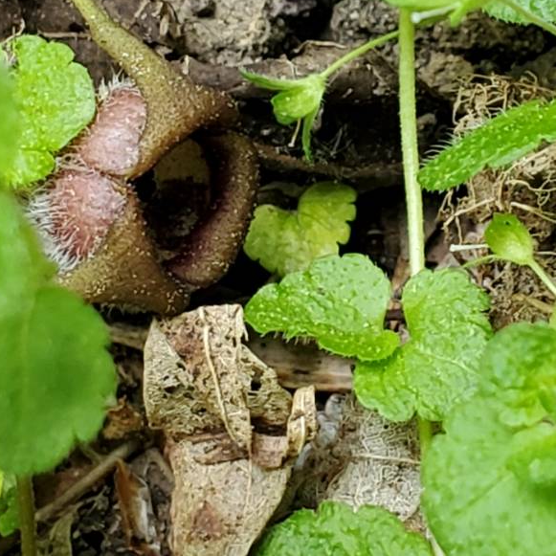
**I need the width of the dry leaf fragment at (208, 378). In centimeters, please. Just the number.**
1.6

